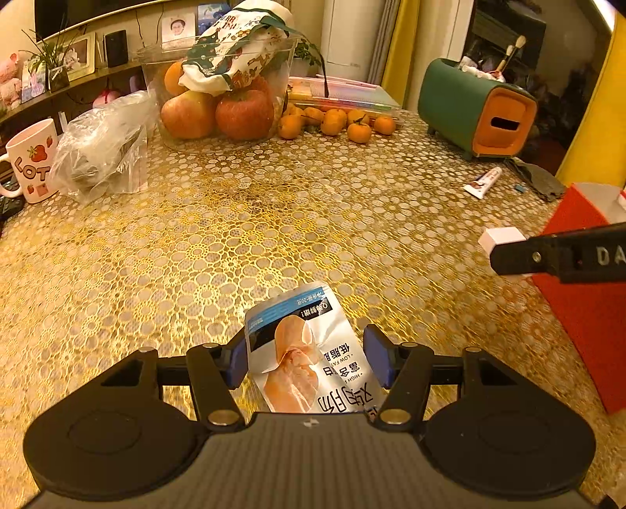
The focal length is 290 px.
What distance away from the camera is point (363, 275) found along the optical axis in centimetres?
22.8

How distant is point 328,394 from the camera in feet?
0.418

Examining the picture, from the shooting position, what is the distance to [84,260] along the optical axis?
211 mm

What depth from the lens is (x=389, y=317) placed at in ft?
0.665

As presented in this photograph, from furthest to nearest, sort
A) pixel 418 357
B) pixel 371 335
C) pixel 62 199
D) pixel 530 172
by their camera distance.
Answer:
pixel 530 172
pixel 62 199
pixel 371 335
pixel 418 357

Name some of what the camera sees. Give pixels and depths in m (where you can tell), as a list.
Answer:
- red box (587,313)
- mug (31,164)
- silver-and-blue snack packet (309,352): 0.139 m
- block (503,239)
- plastic bag (102,148): 0.246 m
- clear fruit bin (223,105)

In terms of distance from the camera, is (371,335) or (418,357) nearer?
(418,357)

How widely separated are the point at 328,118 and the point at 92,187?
1.069ft

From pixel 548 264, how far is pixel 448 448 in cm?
10.1

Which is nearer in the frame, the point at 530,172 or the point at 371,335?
the point at 371,335

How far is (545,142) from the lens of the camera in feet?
5.477

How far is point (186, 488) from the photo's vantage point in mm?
37

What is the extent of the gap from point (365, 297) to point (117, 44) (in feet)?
5.840

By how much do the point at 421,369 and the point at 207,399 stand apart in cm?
6.2

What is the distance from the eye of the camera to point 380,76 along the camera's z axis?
127.2 cm

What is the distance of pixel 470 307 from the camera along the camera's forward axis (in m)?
0.214

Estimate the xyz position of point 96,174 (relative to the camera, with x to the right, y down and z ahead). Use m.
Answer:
(-0.241, -0.097, 0.257)

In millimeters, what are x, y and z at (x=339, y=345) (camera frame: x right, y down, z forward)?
(15, 43, 144)
